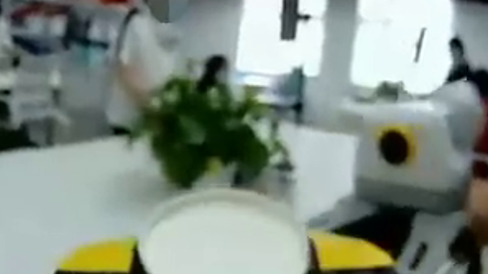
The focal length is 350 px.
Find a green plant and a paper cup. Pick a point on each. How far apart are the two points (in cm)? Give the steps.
Green plant: at (201, 133), depth ≈ 75.7 cm
Paper cup: at (222, 251), depth ≈ 9.6 cm
Gap in the image plane ≈ 5.5 cm
Depth gap = 75.7 - 9.6 = 66.1 cm
Total distance = √(gap in the image plane² + depth gap²) = √(5.5² + 66.1²) = 66.3 cm
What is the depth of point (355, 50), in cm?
517.0
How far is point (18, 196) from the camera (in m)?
0.74
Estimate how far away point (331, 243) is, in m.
0.10
